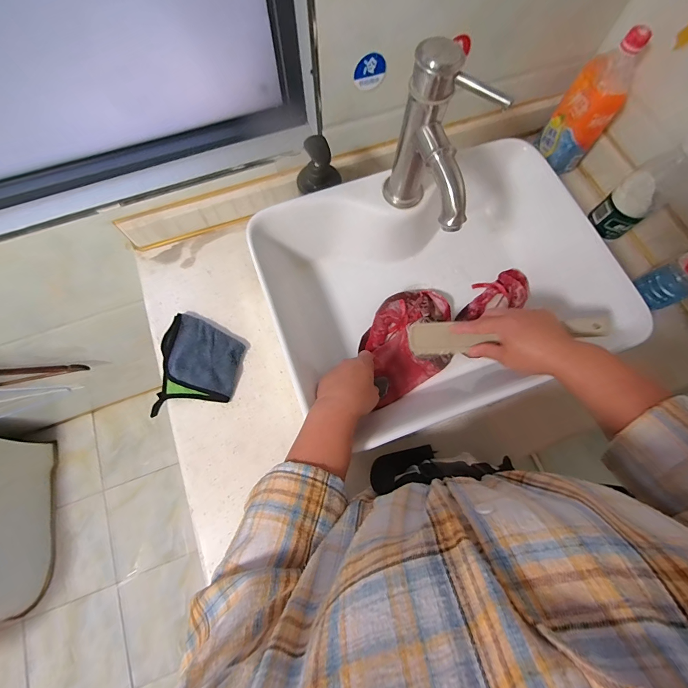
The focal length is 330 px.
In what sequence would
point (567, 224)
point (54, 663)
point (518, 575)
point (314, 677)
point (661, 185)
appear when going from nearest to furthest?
point (314, 677) < point (518, 575) < point (567, 224) < point (661, 185) < point (54, 663)

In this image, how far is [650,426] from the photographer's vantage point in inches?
11.70

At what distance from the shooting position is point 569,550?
7.10 inches

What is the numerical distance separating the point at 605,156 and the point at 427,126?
493mm

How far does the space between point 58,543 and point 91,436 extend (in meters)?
0.343

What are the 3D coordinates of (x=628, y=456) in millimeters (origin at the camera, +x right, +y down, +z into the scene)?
(268, 105, 312)

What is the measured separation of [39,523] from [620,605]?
1.476 m

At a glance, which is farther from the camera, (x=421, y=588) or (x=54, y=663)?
(x=54, y=663)

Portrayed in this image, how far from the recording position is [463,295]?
57.0cm

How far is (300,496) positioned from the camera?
0.308 m

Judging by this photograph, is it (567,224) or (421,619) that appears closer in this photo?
(421,619)

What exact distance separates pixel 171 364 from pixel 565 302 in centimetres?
62.7

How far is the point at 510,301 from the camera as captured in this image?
545 millimetres

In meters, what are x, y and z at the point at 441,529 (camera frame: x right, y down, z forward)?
(0.062, 0.119, 0.213)

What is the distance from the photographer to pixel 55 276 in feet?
2.110

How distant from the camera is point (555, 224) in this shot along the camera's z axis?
50.4 centimetres

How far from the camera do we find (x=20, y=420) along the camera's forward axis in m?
1.108

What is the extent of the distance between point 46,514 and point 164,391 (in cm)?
100.6

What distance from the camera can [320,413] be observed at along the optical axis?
1.189 ft

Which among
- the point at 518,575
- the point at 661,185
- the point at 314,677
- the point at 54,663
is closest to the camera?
the point at 314,677

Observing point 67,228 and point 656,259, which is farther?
point 656,259

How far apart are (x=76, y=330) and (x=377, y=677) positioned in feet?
3.160

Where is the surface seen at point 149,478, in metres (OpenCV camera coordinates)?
(-0.721, 0.497, 1.230)
